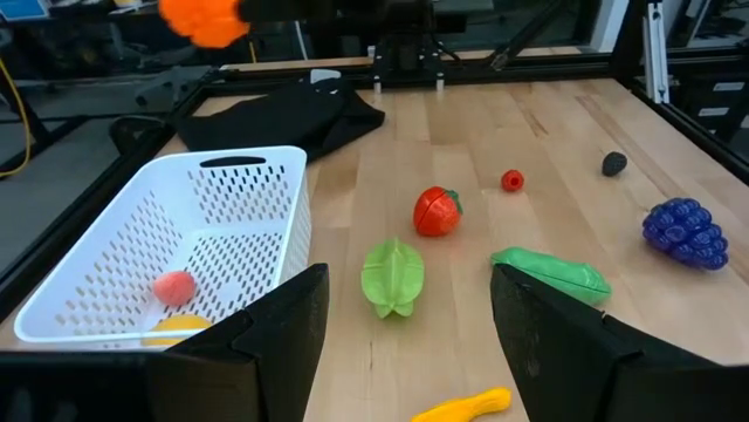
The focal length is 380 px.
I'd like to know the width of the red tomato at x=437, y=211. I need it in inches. around 1.7 in
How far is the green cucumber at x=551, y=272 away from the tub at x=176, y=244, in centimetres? around 33.6 cm
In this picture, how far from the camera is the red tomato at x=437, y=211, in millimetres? around 347 mm
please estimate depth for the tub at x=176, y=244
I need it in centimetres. around 36.1 cm
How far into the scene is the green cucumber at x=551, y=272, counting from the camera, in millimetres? around 292 mm
